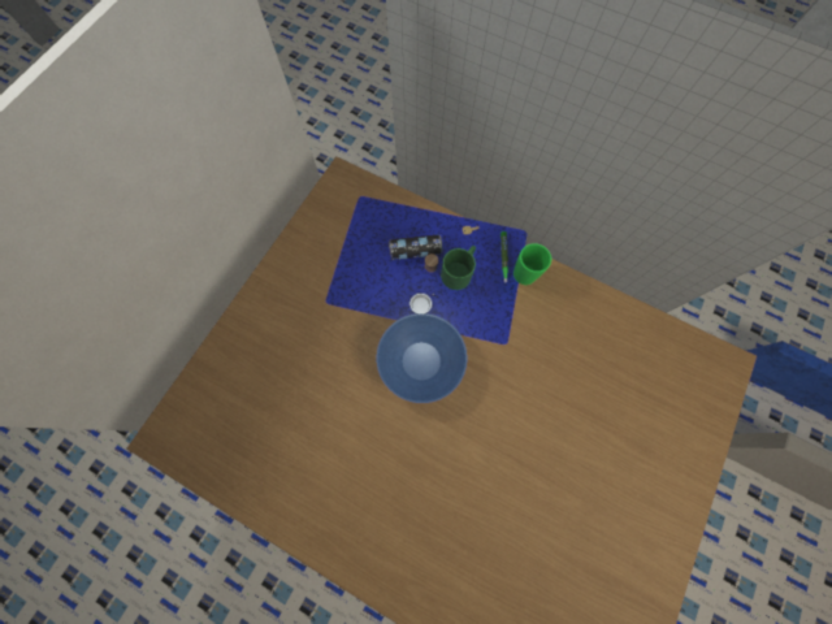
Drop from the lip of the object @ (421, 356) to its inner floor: 5.4 cm
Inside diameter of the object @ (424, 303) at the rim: 4.8 cm
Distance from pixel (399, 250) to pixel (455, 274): 15.9 cm
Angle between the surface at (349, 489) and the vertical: 90°
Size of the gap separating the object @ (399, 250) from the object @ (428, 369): 16.6 cm
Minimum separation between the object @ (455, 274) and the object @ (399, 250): 2.5 cm
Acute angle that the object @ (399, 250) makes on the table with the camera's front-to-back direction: 83°
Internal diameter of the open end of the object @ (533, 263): 6.8 cm
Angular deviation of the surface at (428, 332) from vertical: 49°
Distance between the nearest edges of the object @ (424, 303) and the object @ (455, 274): 5.7 cm
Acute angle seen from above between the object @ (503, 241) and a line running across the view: 88°
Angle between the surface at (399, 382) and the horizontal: 44°
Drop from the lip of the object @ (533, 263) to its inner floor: 9.9 cm
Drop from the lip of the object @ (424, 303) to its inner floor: 1.5 cm
